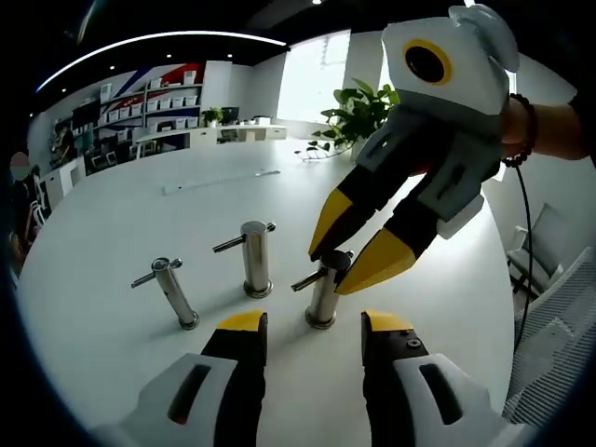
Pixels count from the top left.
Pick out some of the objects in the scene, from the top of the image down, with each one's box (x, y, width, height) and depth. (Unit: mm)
- green potted plant: [306, 78, 93, 82]; 627 mm
- white storage bin: [159, 98, 12, 12]; 2955 mm
- black computer monitor: [222, 107, 17, 18]; 2988 mm
- green potted plant: [201, 108, 23, 20]; 2509 mm
- white storage bin: [187, 117, 11, 11]; 3698 mm

